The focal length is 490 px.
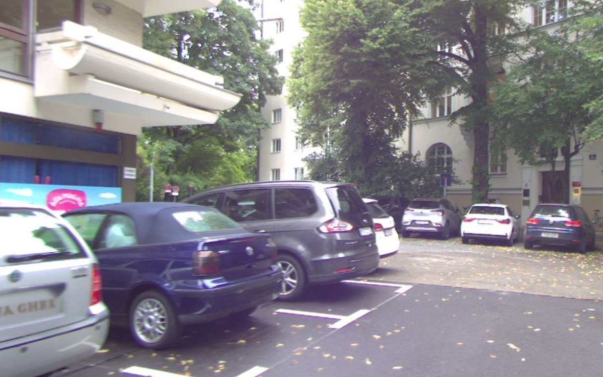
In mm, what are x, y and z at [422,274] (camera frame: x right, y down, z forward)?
(2277, 1560, 9022)

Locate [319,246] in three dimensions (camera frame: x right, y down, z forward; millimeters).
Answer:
(268, 787, 6960)

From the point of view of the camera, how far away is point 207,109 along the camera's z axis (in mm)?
11857

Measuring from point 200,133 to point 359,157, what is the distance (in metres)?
23.4

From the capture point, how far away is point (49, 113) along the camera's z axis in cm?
985

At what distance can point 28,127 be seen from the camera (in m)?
9.77

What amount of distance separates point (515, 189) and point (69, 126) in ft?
75.6

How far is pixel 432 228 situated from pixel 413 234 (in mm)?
765

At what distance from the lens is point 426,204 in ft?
60.3

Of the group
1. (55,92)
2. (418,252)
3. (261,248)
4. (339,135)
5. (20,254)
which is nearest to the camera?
(20,254)

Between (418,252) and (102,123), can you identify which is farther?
(418,252)

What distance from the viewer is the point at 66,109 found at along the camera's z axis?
10.2 m

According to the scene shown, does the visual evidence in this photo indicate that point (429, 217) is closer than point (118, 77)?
No

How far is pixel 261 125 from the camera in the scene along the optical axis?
4143 centimetres

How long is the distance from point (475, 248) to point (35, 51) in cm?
1162

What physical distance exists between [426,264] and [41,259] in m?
8.41

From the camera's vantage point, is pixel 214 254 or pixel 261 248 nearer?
pixel 214 254

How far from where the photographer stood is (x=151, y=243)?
5044mm

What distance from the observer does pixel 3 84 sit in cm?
907

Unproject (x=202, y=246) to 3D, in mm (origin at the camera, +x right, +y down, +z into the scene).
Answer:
(-937, 535, 4773)

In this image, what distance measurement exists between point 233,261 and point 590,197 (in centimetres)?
2334

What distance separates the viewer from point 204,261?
4.79 meters

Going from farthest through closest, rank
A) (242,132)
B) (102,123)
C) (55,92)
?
(242,132)
(102,123)
(55,92)
